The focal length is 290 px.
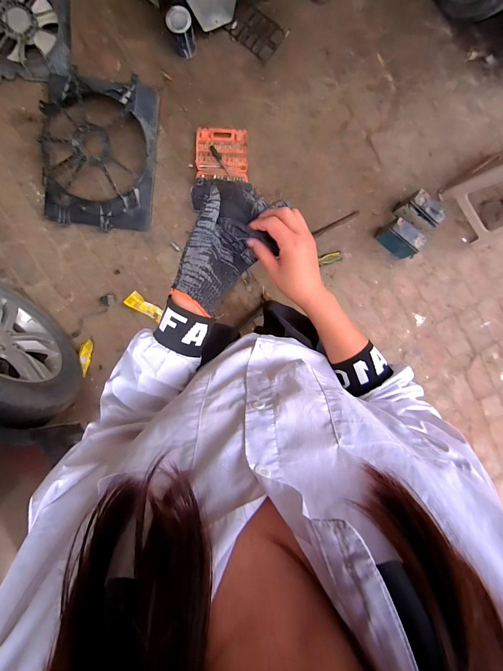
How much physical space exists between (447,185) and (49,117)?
184.3 cm

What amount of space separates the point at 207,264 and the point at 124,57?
161.3cm

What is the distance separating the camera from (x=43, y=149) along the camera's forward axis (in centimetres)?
131.6

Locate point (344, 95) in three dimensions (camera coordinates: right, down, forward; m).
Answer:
(0.450, -1.155, 1.395)

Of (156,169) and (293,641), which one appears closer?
(293,641)

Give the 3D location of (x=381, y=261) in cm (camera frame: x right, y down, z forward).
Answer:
(63.4, -36.4, 141.6)

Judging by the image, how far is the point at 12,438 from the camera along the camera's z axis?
2.761ft

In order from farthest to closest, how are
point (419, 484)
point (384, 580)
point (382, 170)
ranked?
point (382, 170)
point (419, 484)
point (384, 580)

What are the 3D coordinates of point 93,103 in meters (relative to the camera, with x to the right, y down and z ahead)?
(-0.702, -1.033, 1.291)

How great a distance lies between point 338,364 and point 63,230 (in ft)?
4.907

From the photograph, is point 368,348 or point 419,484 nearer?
point 419,484

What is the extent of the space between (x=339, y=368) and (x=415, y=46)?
1865mm

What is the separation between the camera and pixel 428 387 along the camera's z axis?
1533 mm

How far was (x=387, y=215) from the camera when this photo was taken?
1437mm

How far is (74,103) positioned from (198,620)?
1746mm

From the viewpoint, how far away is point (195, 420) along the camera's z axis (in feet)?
0.890

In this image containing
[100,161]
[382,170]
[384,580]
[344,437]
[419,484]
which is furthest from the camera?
[382,170]

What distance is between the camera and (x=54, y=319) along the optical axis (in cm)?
142.3

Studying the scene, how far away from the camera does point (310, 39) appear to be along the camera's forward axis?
1345 mm

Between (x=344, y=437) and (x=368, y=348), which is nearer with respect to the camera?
(x=344, y=437)

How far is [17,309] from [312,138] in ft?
5.164

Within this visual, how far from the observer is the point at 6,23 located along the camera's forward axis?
3.988 feet

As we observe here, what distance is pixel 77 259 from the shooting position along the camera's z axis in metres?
1.434
